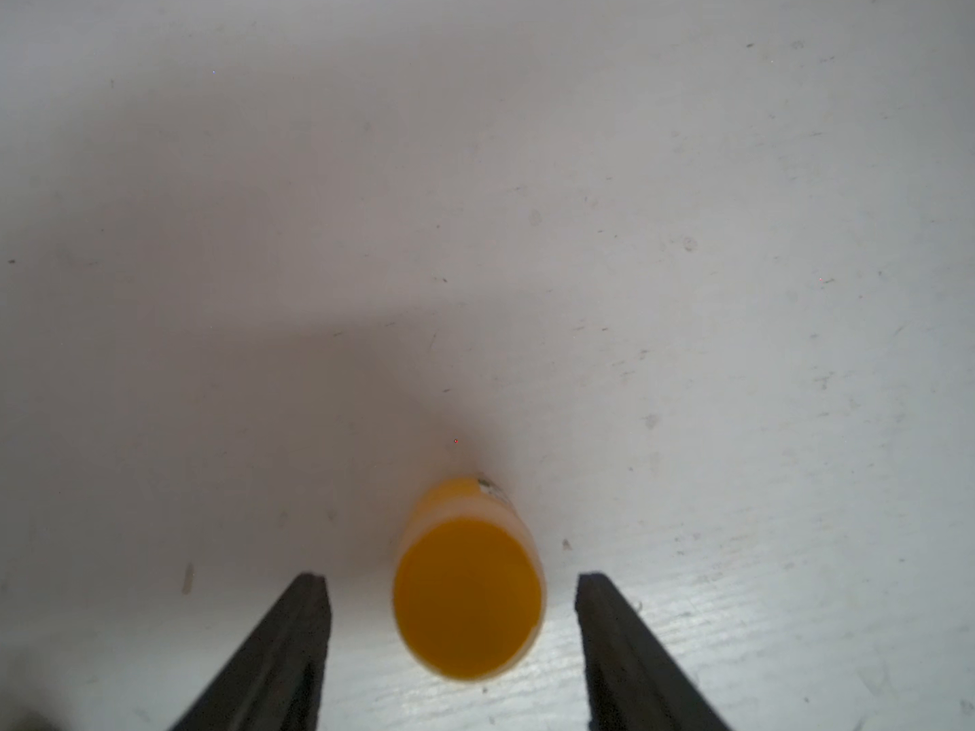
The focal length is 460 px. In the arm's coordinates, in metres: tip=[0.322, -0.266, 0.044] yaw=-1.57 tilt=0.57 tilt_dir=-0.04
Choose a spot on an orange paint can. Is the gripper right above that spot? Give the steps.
Orange paint can: at (467, 606)
Spot straight below the gripper: (455, 592)
Gap right in the picture: about 0.002 m
Gap up in the picture: about -0.003 m
Picture right, in the arm's axes = (cos(yaw), sin(yaw)) = (cos(-1.57), sin(-1.57)) = (0.001, -1.000)
Picture up, in the arm's axes = (-sin(yaw), cos(yaw)) = (1.000, 0.001)
Move = gap right * picture right + gap up * picture up = 0.002 * (0.001, -1.000) + (-0.003) * (1.000, 0.001) = (-0.003, -0.002) m
Target = tip + move = (0.322, -0.266) + (-0.003, -0.002) = (0.319, -0.268) m
Distance to move = sqrt((-0.003)^2 + (-0.002)^2) = 0.004 m
Lined up (within 0.02 m)? 0.004 < 0.02, so yes
